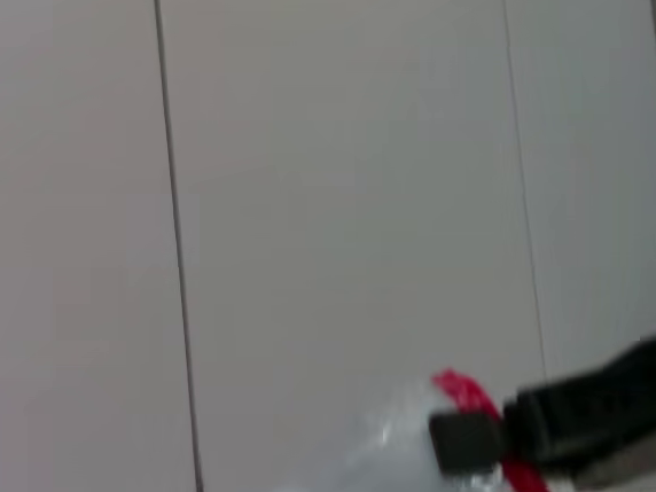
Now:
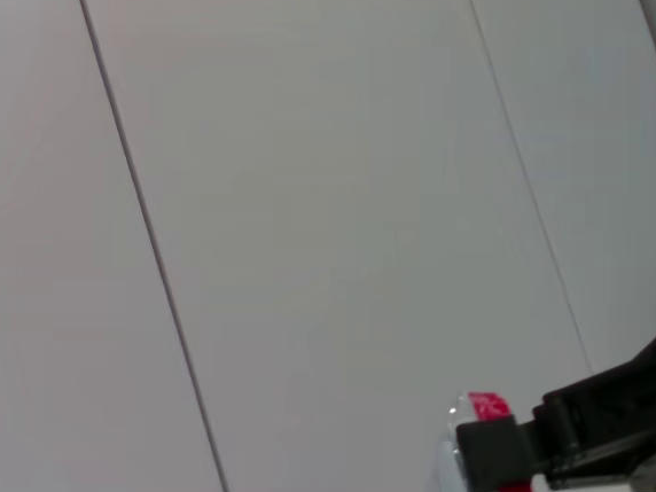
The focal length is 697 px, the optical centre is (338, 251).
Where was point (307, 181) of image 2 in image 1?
[317, 157]
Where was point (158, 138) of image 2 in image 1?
[187, 82]
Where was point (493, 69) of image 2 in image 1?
[509, 92]
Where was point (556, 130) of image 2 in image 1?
[555, 163]
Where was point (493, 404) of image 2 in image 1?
moved
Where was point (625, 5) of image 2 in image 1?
[640, 61]
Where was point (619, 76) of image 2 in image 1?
[622, 126]
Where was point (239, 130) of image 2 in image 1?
[263, 92]
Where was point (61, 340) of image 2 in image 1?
[59, 252]
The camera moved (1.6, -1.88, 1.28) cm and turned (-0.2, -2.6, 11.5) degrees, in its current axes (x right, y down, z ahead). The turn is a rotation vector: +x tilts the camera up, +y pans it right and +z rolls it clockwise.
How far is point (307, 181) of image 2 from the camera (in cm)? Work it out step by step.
Same point in image 1: (317, 157)
Lens distortion: small
With the camera's turn undone = (317, 157) rotated by (0.2, 2.6, -11.5) degrees = (330, 158)
Disparity in x = 330 - 307 = 23 px
Pixels from centre = 330 - 338 = -8 px
Depth = (focal length * move right - pixels from centre * move ahead) / disparity = (697 * 1.6 - (-8) * 1.28) / 23 = (1115.2 - (-10.24)) / 23 = 1125.44 / 23 = 48.9 cm
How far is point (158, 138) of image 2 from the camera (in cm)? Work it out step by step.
Same point in image 1: (187, 82)
Lens distortion: small
With the camera's turn undone = (187, 82) rotated by (0.2, 2.6, -11.5) degrees = (189, 111)
Disparity in x = 189 - 158 = 31 px
Pixels from centre = 189 - 338 = -149 px
Depth = (focal length * move right - pixels from centre * move ahead) / disparity = (697 * 1.6 - (-149) * 1.28) / 31 = (1115.2 - (-190.72)) / 31 = 1305.92 / 31 = 42.1 cm
